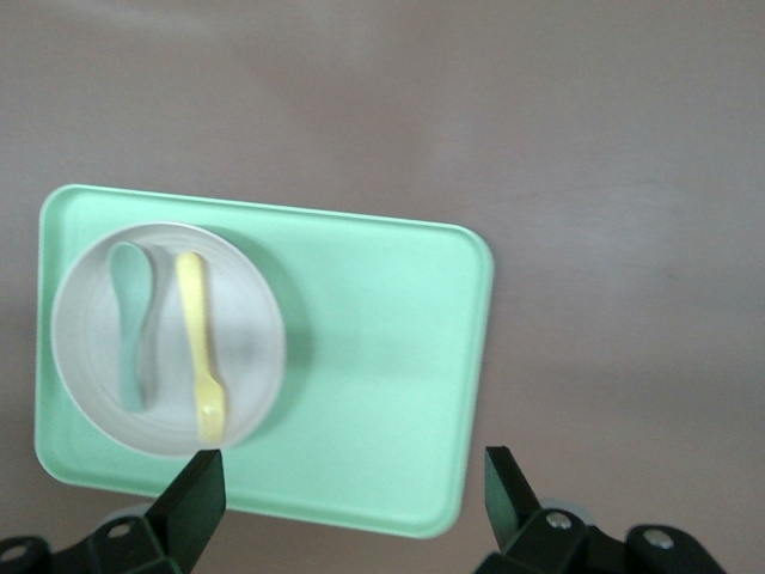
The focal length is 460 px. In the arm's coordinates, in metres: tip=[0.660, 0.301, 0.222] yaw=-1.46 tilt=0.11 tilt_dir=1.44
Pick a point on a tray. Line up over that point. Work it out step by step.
Tray: pixel (383, 347)
Going straight down, the gripper lands at: (397, 336)
Error right in the picture ≈ -0.012 m
Error up in the picture ≈ -0.009 m
Picture right, in the arm's axes = (cos(yaw), sin(yaw)) = (cos(-1.46), sin(-1.46)) = (0.111, -0.994)
Picture up, in the arm's axes = (-sin(yaw), cos(yaw)) = (0.994, 0.111)
Move = error right · picture right + error up · picture up = -0.012 · (0.111, -0.994) + (-0.009) · (0.994, 0.111) = (-0.010, 0.011) m
New position = tip + move = (0.660, 0.301) + (-0.010, 0.011) = (0.650, 0.312) m
Length of the move = √((-0.010)² + 0.011²) = 0.015 m
Lined up already (within 0.02 m)? 0.015 < 0.02, so yes
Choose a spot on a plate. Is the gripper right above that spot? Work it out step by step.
Plate: pixel (252, 336)
Going straight down, the gripper lands at: (397, 336)
Error right in the picture ≈ -0.122 m
Error up in the picture ≈ 0.000 m
Picture right, in the arm's axes = (cos(yaw), sin(yaw)) = (cos(-1.46), sin(-1.46)) = (0.111, -0.994)
Picture up, in the arm's axes = (-sin(yaw), cos(yaw)) = (0.994, 0.111)
Move = error right · picture right + error up · picture up = -0.122 · (0.111, -0.994) + 0.000 · (0.994, 0.111) = (-0.014, 0.121) m
New position = tip + move = (0.660, 0.301) + (-0.014, 0.121) = (0.646, 0.422) m
Length of the move = √((-0.014)² + 0.121²) = 0.122 m
Lined up (within 0.02 m)? 0.122 ≥ 0.02, so no
